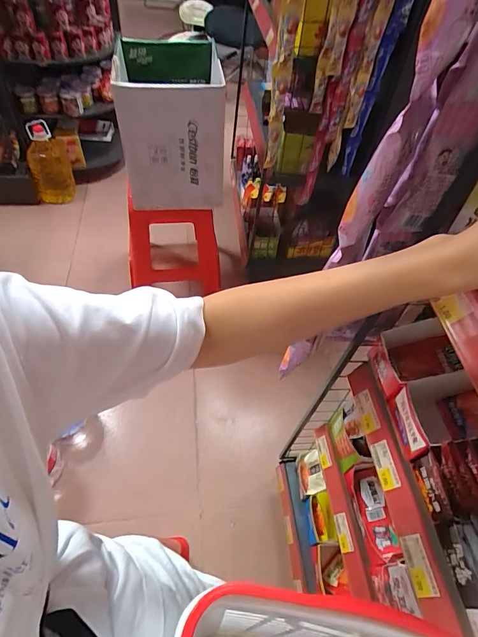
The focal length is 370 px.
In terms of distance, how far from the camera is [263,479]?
3.510 feet

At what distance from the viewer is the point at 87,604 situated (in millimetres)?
393

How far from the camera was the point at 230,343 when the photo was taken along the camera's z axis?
0.35 meters

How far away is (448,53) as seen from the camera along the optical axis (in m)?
0.23

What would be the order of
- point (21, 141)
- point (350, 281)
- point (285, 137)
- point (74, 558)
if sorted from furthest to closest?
point (21, 141) → point (285, 137) → point (74, 558) → point (350, 281)

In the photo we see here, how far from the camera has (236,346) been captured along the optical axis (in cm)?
34.7

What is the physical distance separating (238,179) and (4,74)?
921 millimetres

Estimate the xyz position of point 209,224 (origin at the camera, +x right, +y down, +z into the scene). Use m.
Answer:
(-0.117, -0.370, 1.450)

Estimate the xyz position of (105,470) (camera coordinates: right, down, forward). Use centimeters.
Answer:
(-39.0, 44.4, 107.6)

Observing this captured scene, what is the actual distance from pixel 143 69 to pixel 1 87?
26.43 inches

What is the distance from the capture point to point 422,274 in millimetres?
253

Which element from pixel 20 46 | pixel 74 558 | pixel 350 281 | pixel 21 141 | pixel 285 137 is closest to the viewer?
pixel 350 281

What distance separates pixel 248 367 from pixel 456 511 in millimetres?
797

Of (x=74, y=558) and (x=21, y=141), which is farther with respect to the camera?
(x=21, y=141)

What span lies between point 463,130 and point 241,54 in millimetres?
2024

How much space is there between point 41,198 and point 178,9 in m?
1.52

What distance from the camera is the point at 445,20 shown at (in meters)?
0.22

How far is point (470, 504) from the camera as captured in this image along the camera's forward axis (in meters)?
0.38

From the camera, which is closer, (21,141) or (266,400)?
(266,400)

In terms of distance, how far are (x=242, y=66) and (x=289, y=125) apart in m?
1.33

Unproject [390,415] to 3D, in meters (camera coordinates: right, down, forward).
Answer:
(0.211, 0.135, 0.514)

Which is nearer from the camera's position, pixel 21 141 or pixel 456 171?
pixel 456 171

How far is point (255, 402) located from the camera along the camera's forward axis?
115.1 centimetres
